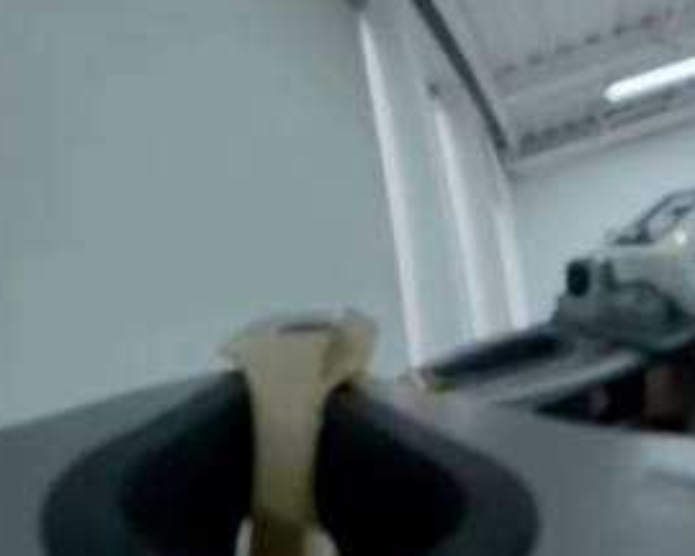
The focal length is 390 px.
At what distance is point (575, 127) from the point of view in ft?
11.35

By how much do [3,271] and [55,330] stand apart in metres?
0.09

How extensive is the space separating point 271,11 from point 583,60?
2.63 meters

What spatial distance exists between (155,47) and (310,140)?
0.48 metres

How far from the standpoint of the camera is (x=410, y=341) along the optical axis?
133.0cm

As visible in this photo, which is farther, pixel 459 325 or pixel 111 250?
pixel 459 325

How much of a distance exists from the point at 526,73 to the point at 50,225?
3183 mm

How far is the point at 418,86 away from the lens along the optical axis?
4.656 feet

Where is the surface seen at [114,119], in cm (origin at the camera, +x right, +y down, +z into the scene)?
(-33.0, -21.5, 45.4)

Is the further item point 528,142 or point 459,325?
point 528,142

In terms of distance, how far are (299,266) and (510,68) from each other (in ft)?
8.94

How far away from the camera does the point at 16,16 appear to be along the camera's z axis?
1.016 ft

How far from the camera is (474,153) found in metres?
2.21

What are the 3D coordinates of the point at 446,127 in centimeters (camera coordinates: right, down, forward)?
(62.5, -88.3, 223.5)

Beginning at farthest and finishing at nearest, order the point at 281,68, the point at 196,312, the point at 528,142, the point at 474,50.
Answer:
the point at 528,142
the point at 474,50
the point at 281,68
the point at 196,312

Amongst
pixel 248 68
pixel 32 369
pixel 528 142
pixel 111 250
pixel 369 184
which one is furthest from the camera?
pixel 528 142

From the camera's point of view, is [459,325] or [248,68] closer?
[248,68]

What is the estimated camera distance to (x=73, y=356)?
39.1cm

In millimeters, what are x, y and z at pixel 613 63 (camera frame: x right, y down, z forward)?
(2017, -1415, 2345)

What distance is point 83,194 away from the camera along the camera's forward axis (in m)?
0.41

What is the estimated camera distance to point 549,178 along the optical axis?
12.188 feet

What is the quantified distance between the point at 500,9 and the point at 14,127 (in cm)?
258.5

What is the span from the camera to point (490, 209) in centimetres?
217.8
